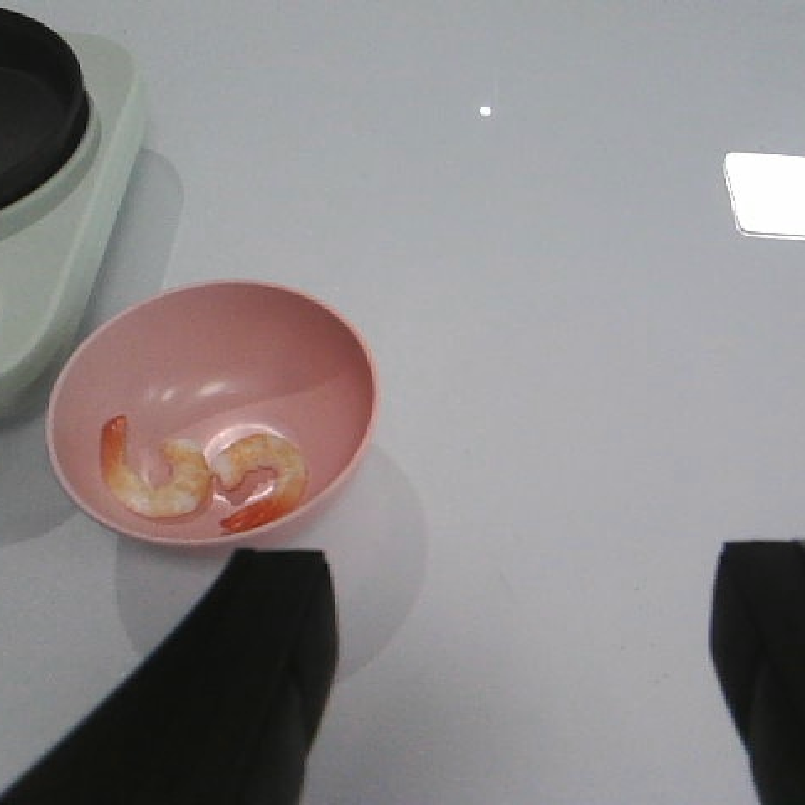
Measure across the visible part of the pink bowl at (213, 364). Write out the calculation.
True span ≈ 13.1 cm
Edge pixels: (49, 413), (374, 413)
Span in pixels = 374 − 49 = 325 px
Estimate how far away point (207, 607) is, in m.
0.096
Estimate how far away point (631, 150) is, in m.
0.559
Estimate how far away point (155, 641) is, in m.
0.354
